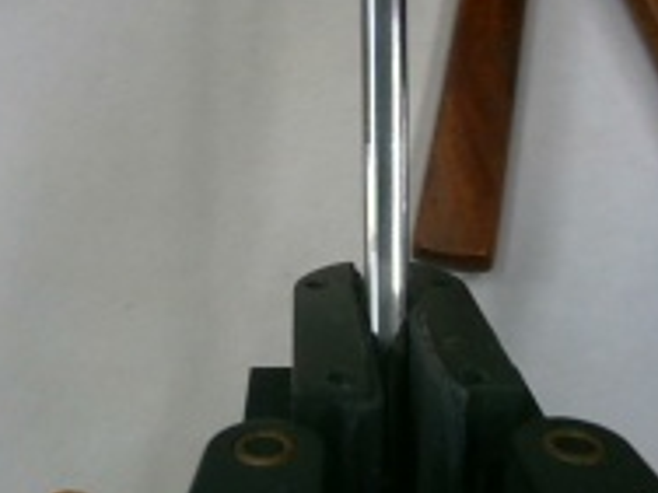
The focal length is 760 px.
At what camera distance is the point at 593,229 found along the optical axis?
0.500 feet

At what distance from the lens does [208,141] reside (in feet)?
0.558

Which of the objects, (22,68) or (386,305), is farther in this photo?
(22,68)

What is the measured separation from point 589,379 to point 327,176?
0.067 metres

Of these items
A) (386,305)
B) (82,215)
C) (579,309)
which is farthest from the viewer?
(82,215)

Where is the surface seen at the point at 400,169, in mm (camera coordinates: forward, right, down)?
(96, 9, -10)

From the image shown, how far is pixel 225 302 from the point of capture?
0.159 metres

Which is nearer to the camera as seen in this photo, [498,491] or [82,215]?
[498,491]

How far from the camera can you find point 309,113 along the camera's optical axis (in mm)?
168

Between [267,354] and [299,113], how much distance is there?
54mm

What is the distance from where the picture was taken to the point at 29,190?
17.3 centimetres

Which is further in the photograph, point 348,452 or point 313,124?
point 313,124

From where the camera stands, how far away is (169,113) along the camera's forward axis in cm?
17.3

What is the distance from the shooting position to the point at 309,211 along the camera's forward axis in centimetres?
16.2

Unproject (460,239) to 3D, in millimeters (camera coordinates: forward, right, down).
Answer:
(145, 25, -1)

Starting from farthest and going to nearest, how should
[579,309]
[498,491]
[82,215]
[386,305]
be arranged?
[82,215]
[579,309]
[386,305]
[498,491]

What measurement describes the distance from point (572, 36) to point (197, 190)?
8.7 cm

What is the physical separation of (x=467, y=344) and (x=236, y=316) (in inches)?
3.20

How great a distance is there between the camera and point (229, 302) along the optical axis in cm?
15.9

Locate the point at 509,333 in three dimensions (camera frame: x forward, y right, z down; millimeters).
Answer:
(149, 35, 17)

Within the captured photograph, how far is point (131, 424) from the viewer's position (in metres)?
0.155

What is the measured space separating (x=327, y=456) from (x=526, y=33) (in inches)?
4.74
